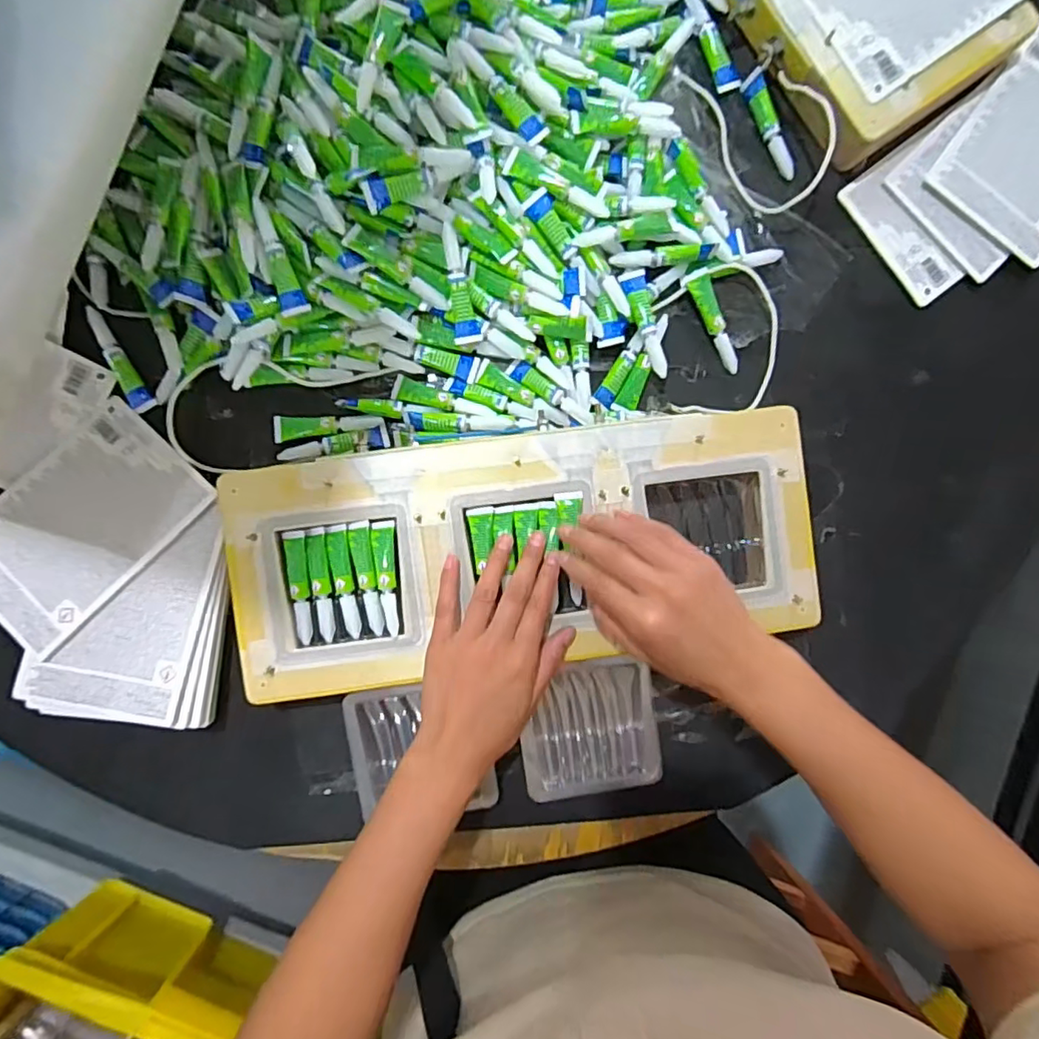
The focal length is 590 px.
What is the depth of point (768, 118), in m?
0.462
